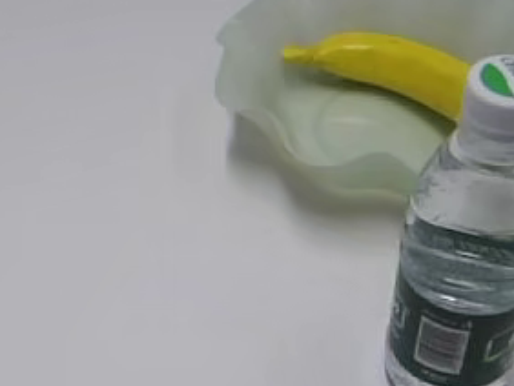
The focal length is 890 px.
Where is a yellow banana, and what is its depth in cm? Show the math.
Location: (414, 70)
Opposite edges: (370, 85), (387, 35)
Apparent span = √((387 − 370)² + (85 − 35)²) = 53 px
Actual span ≈ 3.2 cm
Distance from the camera = focal length × actual span / apparent span = 890 × 3.2 / 53 = 53.7 cm
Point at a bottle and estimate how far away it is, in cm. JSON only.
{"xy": [476, 243], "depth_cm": 33.3}
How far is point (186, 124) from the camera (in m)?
0.570
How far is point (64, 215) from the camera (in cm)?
51.5
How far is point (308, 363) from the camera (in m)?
0.440
